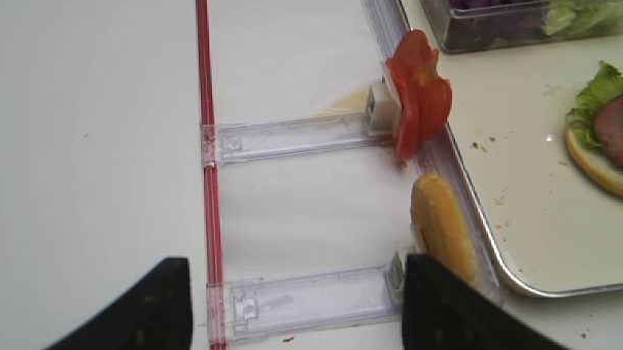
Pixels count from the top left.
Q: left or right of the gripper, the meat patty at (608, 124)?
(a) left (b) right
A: b
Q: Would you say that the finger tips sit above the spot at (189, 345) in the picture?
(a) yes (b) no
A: a
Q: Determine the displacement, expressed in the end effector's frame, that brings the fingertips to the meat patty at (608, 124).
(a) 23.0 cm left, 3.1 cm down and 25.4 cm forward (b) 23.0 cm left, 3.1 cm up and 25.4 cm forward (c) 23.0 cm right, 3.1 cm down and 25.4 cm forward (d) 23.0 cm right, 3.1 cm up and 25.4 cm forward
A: c
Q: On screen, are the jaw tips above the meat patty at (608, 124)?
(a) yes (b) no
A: b
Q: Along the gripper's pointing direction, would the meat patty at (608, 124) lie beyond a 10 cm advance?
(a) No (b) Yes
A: b
